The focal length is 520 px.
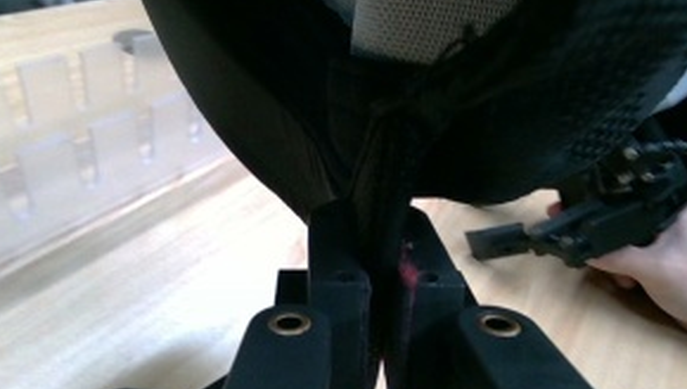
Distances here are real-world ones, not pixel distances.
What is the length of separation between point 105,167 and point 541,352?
0.882ft

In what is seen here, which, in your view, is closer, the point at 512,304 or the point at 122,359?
the point at 122,359

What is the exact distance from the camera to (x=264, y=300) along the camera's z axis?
0.29m

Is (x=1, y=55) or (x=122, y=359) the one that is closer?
(x=122, y=359)

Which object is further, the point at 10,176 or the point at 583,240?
the point at 583,240

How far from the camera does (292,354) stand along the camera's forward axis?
0.07m

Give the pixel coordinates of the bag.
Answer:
(474,72)

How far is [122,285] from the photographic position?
0.27 metres

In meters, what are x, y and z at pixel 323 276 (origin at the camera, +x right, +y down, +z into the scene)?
(-0.003, 0.013, 0.081)

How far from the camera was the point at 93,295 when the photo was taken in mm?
259

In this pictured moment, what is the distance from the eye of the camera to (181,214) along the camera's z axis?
1.045ft

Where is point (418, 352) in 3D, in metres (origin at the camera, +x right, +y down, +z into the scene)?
(0.012, 0.025, 0.082)

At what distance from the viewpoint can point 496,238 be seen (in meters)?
0.35

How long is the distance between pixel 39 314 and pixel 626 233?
0.34 metres

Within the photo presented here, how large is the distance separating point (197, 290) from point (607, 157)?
0.903ft

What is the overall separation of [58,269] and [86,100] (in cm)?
11.5

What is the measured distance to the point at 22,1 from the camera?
162.5 cm

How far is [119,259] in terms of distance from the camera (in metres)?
0.28
